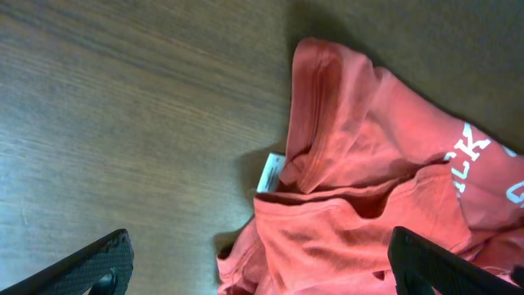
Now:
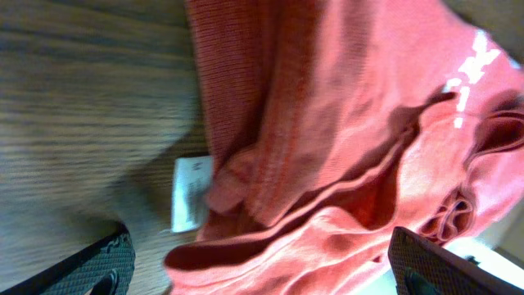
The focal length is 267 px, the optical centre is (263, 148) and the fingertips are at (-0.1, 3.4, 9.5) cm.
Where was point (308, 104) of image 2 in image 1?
[331, 135]
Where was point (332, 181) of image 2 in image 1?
[344, 184]
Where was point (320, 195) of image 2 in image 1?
[336, 189]
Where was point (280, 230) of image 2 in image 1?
[312, 199]
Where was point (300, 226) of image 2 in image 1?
[324, 201]
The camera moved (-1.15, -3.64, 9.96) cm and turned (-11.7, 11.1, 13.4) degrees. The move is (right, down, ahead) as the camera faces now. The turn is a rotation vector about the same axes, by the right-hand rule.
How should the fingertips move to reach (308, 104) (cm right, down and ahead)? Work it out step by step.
Same point in image 1: (331, 135)
Lens distortion: small
Without the rotation = (331, 135) rotated by (11.7, -11.1, -13.4) degrees = (268, 71)
Disparity in x = 268 - 308 = -40 px
Pixels from centre = 268 - 263 = 5 px
Depth = (focal length × move right - pixels from centre × move ahead) / disparity = (267 × (-1.15) - 5 × 9.96) / (-40) = (-307.05 - 49.8) / (-40) = -356.85 / (-40) = 8.9 cm
Right of the camera = (x - centre x) × depth / focal length = (308 - 263) × 8.9 / 267 = 1.5 cm
Down from the camera = (y - centre y) × depth / focal length = (104 - 148) × 8.9 / 267 = -1.5 cm
From the fingertips = (right, down, depth) - fingertips = (1.5, -1.5, 8.9) - (-0.1, 3.4, 9.5) = (1.6, -4.9, -0.6) cm
If I closed now, would that point be between the fingertips? no
